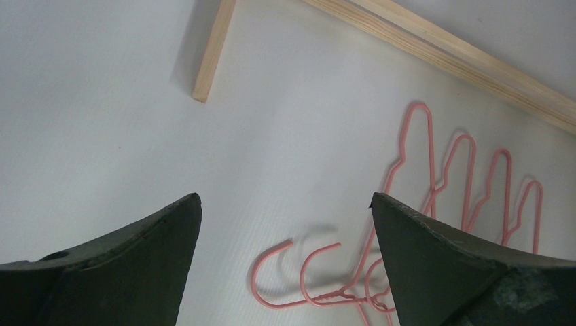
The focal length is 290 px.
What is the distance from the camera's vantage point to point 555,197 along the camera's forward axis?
423mm

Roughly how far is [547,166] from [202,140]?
481mm

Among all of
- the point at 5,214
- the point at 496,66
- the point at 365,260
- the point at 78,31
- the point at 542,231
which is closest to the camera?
the point at 5,214

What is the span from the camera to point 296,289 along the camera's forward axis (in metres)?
0.277

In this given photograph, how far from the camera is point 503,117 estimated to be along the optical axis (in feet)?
1.288

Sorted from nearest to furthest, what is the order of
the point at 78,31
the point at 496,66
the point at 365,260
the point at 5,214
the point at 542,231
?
the point at 5,214 < the point at 78,31 < the point at 365,260 < the point at 496,66 < the point at 542,231

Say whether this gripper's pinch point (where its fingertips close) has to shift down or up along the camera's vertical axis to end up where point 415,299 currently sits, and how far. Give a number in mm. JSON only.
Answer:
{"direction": "down", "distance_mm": 29}

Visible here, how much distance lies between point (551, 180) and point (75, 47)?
1.954 feet

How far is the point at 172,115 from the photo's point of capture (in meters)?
0.247

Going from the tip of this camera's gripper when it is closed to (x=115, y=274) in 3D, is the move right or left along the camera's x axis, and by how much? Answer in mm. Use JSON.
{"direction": "left", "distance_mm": 44}

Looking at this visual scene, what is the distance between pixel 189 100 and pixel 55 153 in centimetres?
10.8

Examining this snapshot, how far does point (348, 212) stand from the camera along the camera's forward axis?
0.987ft

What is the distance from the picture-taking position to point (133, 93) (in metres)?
0.238

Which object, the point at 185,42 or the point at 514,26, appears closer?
the point at 185,42

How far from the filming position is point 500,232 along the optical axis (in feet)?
1.240

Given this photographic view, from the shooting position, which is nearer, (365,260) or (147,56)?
(147,56)

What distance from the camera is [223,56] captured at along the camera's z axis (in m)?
0.266

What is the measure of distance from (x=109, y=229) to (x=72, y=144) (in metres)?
0.071

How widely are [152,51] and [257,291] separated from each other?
0.228 meters

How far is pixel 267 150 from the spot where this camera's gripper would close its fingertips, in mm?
131

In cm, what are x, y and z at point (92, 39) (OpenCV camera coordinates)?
(-15.7, -9.9, 23.0)

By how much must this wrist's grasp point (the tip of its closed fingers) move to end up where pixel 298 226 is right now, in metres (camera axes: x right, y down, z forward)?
(0.010, 0.042, 0.132)

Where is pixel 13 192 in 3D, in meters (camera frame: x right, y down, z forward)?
(-0.198, 0.020, 0.207)

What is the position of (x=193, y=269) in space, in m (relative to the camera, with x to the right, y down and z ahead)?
(-0.081, 0.090, 0.246)

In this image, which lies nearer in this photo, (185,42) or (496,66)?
(185,42)

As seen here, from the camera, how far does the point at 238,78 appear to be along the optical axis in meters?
0.269

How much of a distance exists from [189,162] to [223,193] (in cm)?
4.0
